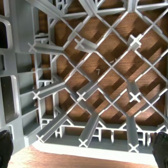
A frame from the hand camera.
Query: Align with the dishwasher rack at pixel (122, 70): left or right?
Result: right
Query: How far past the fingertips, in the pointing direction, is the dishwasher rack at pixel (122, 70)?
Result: approx. 15.0 cm
